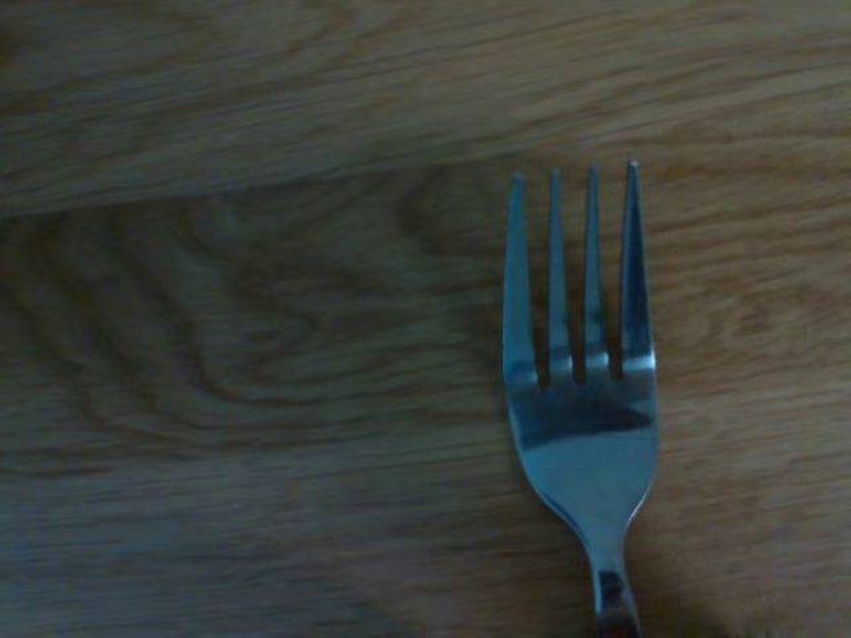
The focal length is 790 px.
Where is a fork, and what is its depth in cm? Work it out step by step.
Pixel: (587, 435)
Endpoints: (508, 410), (656, 397)
Apparent size = √((656 - 508)² + (410 - 397)²) = 149 px
Actual size ≈ 2.7 cm
Depth = focal length · actual size / apparent size = 790 · 2.7 / 149 = 14.3 cm
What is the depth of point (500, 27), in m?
0.16
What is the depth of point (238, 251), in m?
0.16
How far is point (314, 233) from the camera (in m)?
0.16
